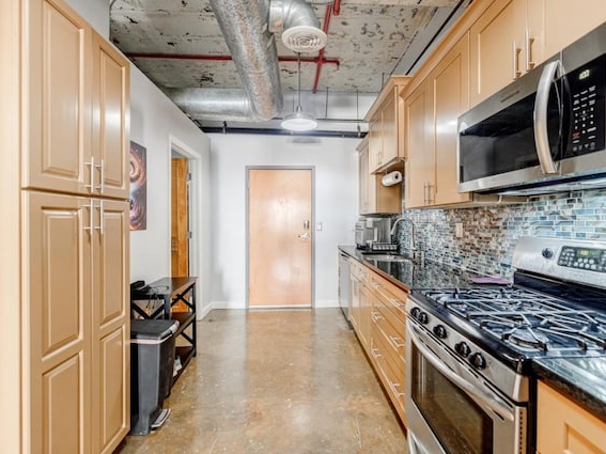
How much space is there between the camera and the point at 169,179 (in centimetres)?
338

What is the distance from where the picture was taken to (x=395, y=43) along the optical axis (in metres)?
3.10

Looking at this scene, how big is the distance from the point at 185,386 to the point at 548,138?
277 centimetres

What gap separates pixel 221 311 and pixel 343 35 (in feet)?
12.1

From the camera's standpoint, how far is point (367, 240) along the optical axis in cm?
415

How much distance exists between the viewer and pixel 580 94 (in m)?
1.01

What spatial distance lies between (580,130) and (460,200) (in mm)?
878

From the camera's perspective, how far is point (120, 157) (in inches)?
71.6

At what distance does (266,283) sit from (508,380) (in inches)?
163

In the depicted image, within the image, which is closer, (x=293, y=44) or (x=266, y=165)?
(x=293, y=44)

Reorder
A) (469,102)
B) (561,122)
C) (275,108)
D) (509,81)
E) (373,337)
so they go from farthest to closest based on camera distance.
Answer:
(275,108) → (373,337) → (469,102) → (509,81) → (561,122)

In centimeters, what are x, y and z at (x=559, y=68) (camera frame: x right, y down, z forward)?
(84, -52, 108)

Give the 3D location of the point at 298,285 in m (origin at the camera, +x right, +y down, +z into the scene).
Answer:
(-0.06, 0.86, 4.93)

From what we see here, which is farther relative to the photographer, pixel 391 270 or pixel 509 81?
pixel 391 270

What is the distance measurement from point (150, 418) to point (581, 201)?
257 centimetres

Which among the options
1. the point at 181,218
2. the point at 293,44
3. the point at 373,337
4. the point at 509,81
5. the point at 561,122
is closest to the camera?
the point at 561,122

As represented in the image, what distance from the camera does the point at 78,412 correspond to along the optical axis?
1.48 m

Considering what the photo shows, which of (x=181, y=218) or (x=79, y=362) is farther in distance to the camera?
(x=181, y=218)

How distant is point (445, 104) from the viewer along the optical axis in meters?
2.04

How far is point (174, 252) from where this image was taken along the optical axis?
173 inches

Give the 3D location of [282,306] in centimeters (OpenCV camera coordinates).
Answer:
(-29, 115, 491)

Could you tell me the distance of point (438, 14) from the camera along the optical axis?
264 centimetres

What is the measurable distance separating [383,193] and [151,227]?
241cm
